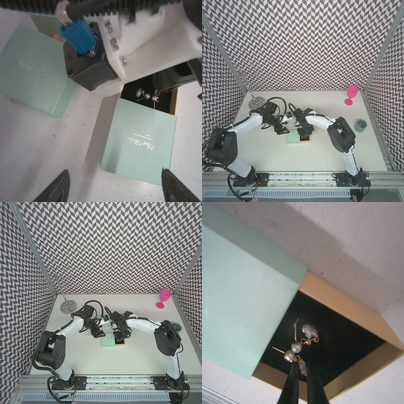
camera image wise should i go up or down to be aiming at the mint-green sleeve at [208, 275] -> up
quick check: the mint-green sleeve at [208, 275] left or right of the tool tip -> left
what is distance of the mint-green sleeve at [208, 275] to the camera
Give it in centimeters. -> 6.3 centimetres
